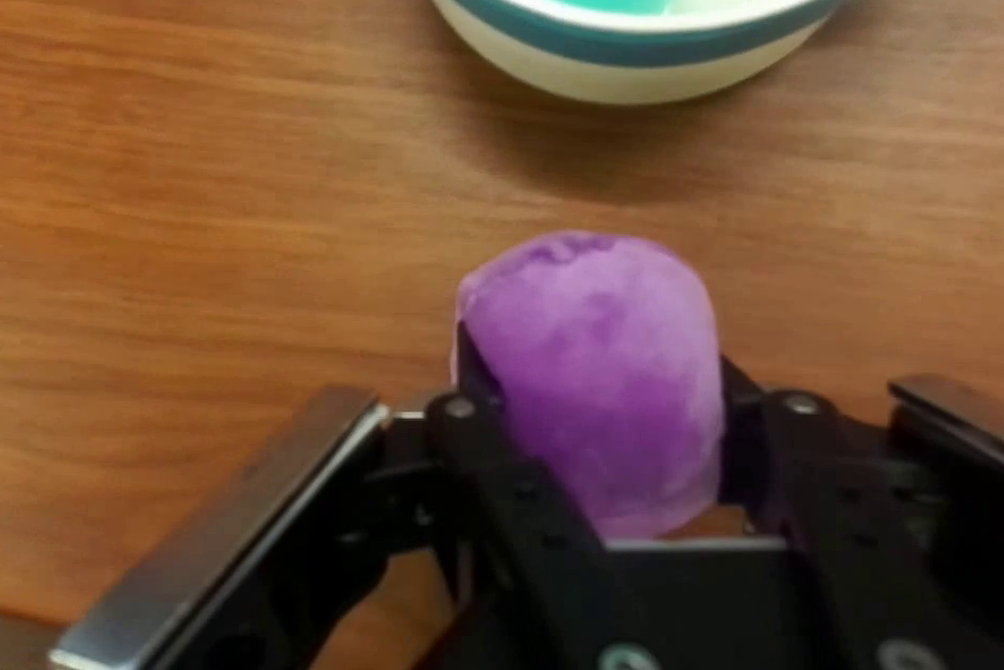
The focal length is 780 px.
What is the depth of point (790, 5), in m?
0.15
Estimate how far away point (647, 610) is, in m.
0.08
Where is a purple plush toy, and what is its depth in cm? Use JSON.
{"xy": [608, 381], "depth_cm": 14.0}
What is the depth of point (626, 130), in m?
0.21
